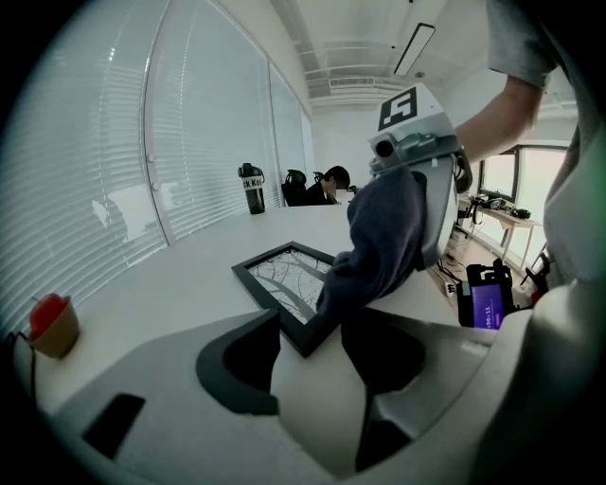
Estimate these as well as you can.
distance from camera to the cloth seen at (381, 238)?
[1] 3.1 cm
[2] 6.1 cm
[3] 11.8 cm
2

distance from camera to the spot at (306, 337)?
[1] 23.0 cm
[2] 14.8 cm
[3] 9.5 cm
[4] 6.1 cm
3

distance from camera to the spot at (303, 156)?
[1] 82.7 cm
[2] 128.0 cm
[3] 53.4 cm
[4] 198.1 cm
4

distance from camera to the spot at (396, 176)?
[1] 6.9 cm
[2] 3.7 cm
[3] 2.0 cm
1

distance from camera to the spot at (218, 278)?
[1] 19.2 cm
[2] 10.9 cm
1

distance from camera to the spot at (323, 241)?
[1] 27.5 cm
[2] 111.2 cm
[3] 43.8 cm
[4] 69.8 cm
1

